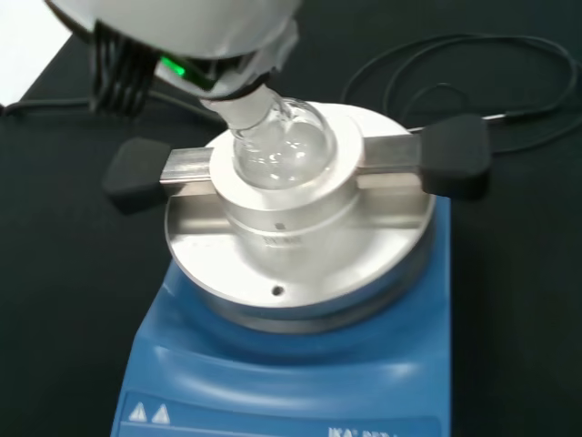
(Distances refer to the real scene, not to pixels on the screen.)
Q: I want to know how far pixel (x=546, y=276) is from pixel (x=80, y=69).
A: 19.0 inches
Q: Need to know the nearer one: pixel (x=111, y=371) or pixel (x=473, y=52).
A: Pixel (x=111, y=371)
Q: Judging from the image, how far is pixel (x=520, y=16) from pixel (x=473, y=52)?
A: 2.6 inches
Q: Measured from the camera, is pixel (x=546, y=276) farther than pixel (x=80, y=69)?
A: No
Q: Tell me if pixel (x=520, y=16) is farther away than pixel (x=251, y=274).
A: Yes
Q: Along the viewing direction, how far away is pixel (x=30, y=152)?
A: 19.8 inches
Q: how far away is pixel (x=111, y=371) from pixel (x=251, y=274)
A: 4.6 inches
